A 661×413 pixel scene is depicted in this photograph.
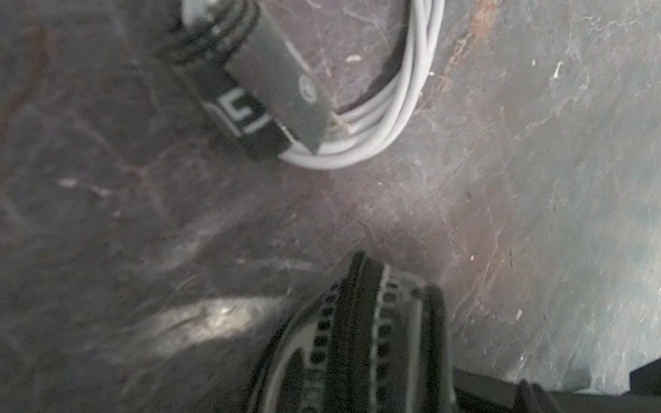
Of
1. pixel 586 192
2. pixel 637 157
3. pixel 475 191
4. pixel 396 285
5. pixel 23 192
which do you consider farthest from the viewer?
pixel 637 157

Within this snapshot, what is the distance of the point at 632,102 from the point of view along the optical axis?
21.7 cm

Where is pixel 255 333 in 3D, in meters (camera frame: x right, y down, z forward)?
(-0.015, 0.025, 0.099)

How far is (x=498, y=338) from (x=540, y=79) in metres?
0.096

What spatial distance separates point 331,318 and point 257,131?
0.039m

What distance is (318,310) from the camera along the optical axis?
98 millimetres

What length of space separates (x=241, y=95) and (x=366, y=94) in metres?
0.042

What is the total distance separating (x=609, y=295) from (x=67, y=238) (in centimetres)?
26.8

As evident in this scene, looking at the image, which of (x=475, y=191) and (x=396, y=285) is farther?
(x=475, y=191)

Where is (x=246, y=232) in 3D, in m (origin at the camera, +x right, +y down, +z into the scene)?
(-0.016, 0.005, 0.093)

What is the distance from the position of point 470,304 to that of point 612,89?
138 mm

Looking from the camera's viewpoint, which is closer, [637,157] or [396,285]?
[396,285]

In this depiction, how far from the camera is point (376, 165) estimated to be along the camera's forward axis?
0.111 metres

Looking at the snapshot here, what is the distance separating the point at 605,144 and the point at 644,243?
11.4 cm

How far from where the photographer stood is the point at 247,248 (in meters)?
0.093

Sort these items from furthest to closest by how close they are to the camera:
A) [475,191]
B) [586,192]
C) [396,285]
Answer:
[586,192], [475,191], [396,285]

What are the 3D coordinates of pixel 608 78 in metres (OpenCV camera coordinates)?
(0.139, -0.060, 0.192)

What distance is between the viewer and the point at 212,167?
3.38 inches

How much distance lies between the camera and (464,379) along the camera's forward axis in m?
0.109

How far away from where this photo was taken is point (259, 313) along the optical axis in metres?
0.098

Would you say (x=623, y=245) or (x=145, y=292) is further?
(x=623, y=245)

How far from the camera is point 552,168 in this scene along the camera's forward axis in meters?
0.170

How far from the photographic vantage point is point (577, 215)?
193 mm
